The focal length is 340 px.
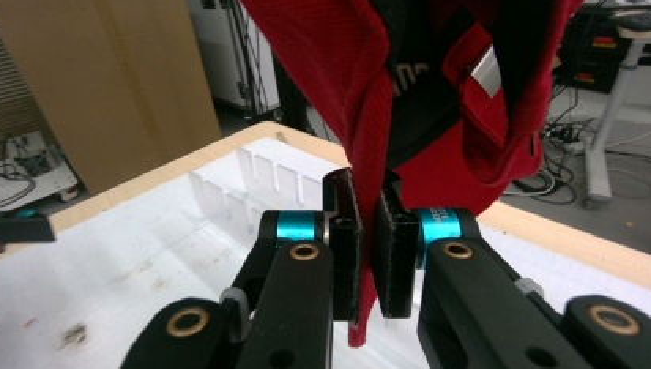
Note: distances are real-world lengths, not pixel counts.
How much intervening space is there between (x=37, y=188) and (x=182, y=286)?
70.71 inches

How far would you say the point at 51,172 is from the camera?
1.734m

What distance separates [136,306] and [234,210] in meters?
0.121

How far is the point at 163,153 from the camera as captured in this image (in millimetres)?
1801

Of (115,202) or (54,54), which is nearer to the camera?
(115,202)

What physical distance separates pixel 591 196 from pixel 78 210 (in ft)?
5.292

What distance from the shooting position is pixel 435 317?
0.233ft

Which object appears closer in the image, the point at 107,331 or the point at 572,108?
the point at 107,331

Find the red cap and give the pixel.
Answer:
(429, 73)

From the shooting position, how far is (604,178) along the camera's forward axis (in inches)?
54.42

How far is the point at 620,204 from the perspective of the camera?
4.449 ft

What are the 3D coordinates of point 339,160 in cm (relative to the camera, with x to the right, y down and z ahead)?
(2.1, -3.7, 51.9)

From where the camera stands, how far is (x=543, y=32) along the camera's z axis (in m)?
0.078

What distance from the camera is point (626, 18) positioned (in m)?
1.008

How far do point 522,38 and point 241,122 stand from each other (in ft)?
7.275

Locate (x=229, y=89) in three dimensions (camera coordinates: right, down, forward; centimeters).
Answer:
(-61.7, -61.2, 219.0)

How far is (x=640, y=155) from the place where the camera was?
1.623 meters

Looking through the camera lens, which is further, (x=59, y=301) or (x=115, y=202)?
(x=115, y=202)
